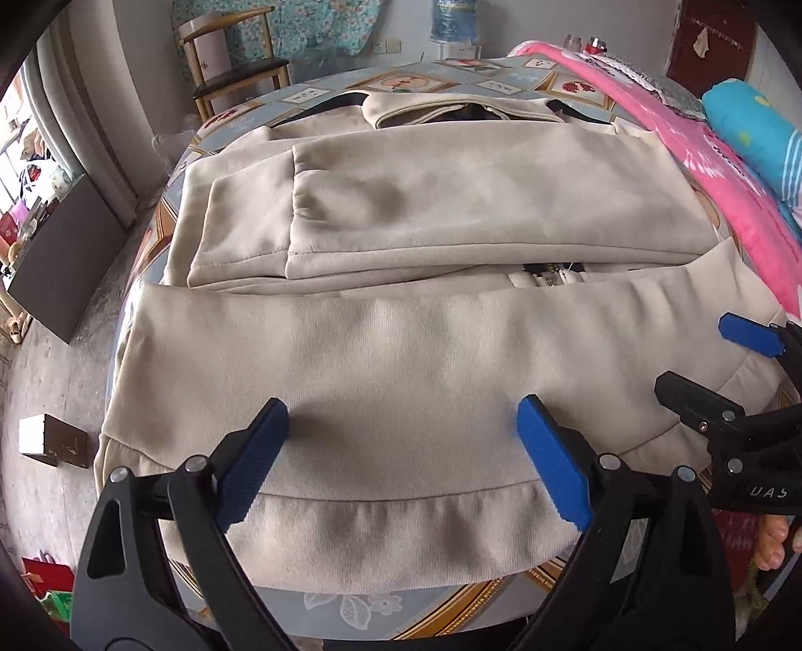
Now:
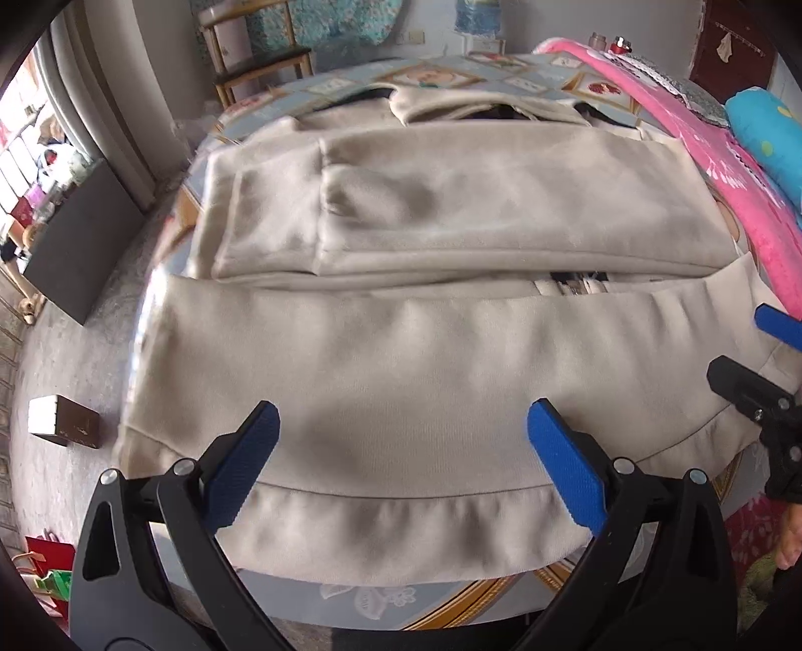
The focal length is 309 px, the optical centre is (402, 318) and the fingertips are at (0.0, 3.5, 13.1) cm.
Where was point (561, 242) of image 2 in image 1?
[534, 235]
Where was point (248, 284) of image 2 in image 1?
[220, 289]
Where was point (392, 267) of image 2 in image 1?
[360, 266]
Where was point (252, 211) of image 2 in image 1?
[225, 219]
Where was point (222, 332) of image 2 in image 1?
[195, 337]
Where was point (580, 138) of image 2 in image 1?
[552, 135]
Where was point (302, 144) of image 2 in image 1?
[275, 152]
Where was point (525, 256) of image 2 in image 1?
[497, 250]
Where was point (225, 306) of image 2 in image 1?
[198, 312]
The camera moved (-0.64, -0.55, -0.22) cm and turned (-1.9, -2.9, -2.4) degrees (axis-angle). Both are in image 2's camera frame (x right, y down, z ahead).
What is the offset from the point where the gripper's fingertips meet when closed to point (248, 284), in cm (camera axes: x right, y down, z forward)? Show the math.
Same point in image 1: (220, 289)
Lens distortion: large, but it mostly cancels out here
Without the rotation = (220, 289) rotated by (1.9, 2.9, 2.4) degrees = (241, 272)
Shift in y = 272 - 284 = -12 px
Pixels from centre = 272 - 318 = -46 px
Depth = (focal length * move down - pixels from centre * move ahead) / shift = (309 * (-0.55) - (-46) * (-0.22)) / (-12) = (-169.95 - 10.12) / (-12) = -180.07 / (-12) = 15.0 cm
Right of the camera ~ -8.3 cm
Down from the camera ~ -1.9 cm
Offset = (right, down, depth) - fingertips = (-8.3, -1.9, 15.0) - (0.0, 3.5, 13.1) = (-8.3, -5.4, 1.9) cm
Between the fingers? no
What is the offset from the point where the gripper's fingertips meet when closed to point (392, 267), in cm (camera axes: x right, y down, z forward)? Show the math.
Same point in image 1: (360, 266)
Lens distortion: small
Without the rotation = (360, 266) rotated by (1.9, 2.9, 2.4) degrees = (378, 254)
Shift in x = 378 - 392 = -14 px
Pixels from centre = 378 - 402 = -24 px
Depth = (focal length * move right - pixels from centre * move ahead) / shift = (309 * (-0.64) - (-24) * (-0.22)) / (-14) = (-197.76 - 5.28) / (-14) = -203.04 / (-14) = 14.5 cm
Right of the camera = (x - centre x) * depth / focal length = (392 - 402) * 14.5 / 309 = -0.5 cm
Down from the camera = (y - centre y) * depth / focal length = (267 - 318) * 14.5 / 309 = -2.4 cm
Offset = (right, down, depth) - fingertips = (-0.5, -2.4, 14.5) - (0.0, 3.5, 13.1) = (-0.5, -5.9, 1.4) cm
Between the fingers? no
